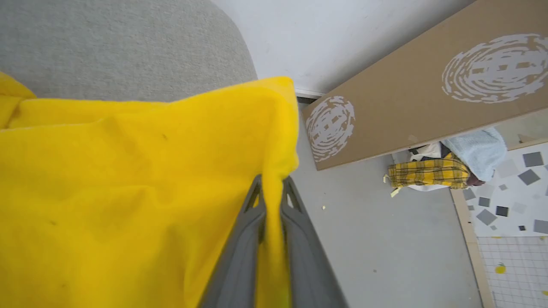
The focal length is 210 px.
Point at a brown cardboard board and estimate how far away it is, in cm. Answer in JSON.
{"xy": [407, 98], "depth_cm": 51.4}
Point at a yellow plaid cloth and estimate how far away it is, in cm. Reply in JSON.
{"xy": [428, 173], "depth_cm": 87.7}
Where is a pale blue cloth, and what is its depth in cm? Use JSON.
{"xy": [475, 152], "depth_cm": 83.0}
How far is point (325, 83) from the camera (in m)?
0.724
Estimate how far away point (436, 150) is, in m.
0.871
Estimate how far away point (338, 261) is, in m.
0.692
